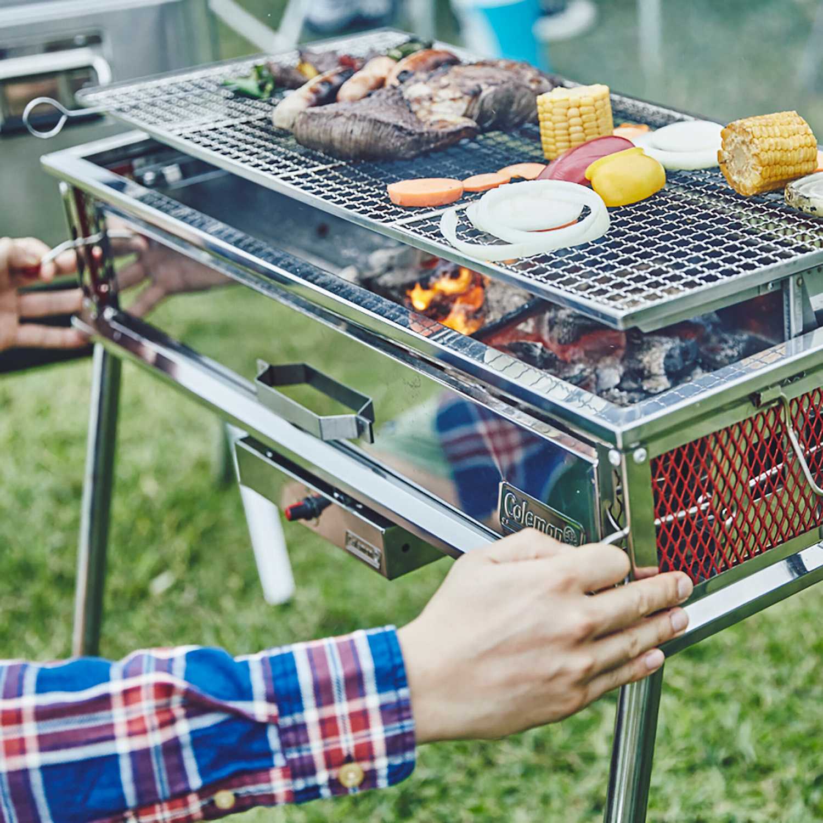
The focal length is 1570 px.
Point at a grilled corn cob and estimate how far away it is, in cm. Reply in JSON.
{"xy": [766, 151], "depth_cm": 93.8}
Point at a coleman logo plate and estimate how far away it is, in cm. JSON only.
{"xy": [536, 517], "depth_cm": 90.3}
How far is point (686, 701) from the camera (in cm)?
138.3
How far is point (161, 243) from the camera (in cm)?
115.4
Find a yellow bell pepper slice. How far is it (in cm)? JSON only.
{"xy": [625, 177], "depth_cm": 95.8}
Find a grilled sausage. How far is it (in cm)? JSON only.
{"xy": [309, 96], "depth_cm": 112.6}
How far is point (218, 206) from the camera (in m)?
1.24
